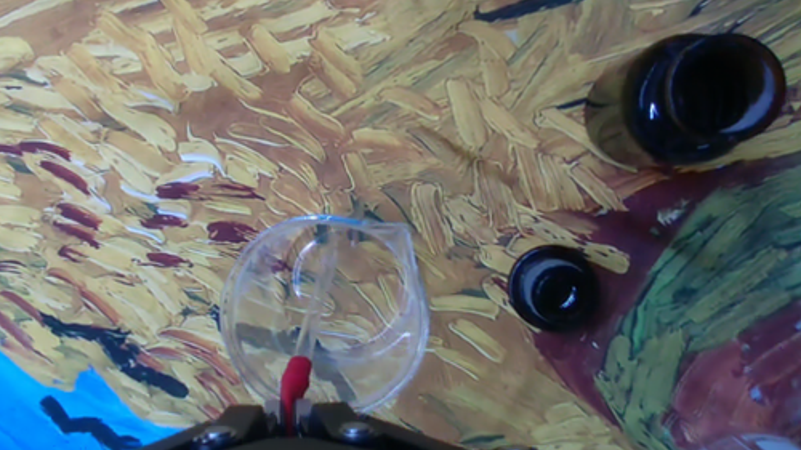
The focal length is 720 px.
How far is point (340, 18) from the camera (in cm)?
39.2
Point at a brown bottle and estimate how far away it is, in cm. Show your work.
Location: (696, 98)
Opposite edges: (683, 36), (688, 162)
Size in the image = sqrt((688 - 683)^2 + (162 - 36)^2) = 126 px
Actual size: about 5.2 cm
Depth = focal length * actual size / size in the image = 720 * 5.2 / 126 = 29.7 cm
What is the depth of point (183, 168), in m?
0.41
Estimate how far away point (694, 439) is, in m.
0.38
